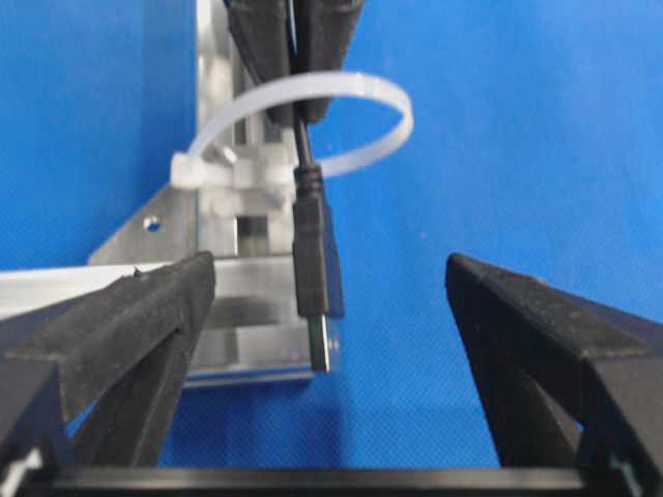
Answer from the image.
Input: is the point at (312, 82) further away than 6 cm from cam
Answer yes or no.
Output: yes
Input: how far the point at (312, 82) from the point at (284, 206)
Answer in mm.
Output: The real-world distance between the point at (312, 82) and the point at (284, 206) is approximately 49 mm.
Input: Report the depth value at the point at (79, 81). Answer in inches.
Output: From where the picture was taken, the point at (79, 81) is about 8.5 in away.
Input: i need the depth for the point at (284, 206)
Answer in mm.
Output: From the viewpoint of this photo, the point at (284, 206) is 170 mm away.
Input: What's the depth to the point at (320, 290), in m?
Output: The camera sees the point at (320, 290) at a depth of 0.138 m.
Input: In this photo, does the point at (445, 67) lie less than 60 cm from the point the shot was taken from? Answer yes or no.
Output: yes
